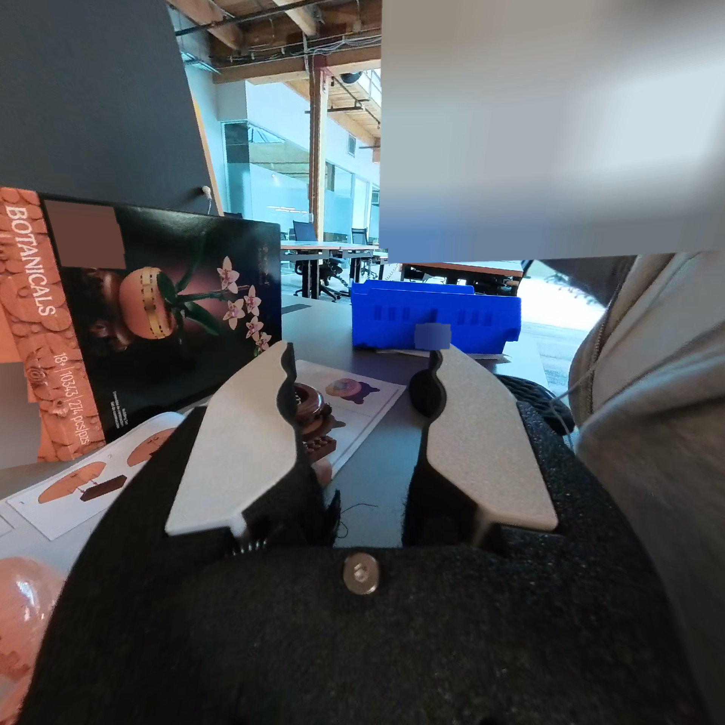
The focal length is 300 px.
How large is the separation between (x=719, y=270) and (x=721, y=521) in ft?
0.391

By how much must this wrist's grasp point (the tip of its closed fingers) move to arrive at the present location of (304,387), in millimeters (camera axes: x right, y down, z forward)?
(-62, 36, 183)

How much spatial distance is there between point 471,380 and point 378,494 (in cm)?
16.4

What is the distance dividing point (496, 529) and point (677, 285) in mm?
210

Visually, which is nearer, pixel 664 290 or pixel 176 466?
pixel 176 466

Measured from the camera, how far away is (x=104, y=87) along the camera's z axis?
321 millimetres

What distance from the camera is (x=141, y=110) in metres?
0.352

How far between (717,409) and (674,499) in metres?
0.046

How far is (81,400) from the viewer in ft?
0.773

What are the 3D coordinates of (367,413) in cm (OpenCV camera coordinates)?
(0.6, 5.7, 34.0)

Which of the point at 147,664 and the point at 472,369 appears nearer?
the point at 147,664

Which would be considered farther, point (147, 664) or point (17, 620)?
point (17, 620)

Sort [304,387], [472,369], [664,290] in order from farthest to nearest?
1. [304,387]
2. [664,290]
3. [472,369]

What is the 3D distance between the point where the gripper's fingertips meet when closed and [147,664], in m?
0.118

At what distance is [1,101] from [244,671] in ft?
1.460

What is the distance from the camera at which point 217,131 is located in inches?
179.94

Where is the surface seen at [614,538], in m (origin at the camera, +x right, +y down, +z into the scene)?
(0.047, 0.033, 0.057)

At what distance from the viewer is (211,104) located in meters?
4.371

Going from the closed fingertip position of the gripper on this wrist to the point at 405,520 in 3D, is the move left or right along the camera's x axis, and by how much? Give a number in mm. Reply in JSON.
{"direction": "right", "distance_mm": 30}

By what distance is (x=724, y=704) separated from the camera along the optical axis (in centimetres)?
12.1

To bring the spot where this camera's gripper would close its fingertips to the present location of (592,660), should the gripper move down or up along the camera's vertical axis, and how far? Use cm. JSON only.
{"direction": "down", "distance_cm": 4.9}

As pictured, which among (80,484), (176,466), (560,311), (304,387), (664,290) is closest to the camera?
(176,466)

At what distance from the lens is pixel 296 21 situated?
3.385 meters

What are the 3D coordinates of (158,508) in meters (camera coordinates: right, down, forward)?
(-0.043, 0.031, 0.064)

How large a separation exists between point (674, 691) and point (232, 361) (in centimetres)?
38.6

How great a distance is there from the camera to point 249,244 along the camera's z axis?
35.0 centimetres

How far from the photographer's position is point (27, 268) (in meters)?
0.194
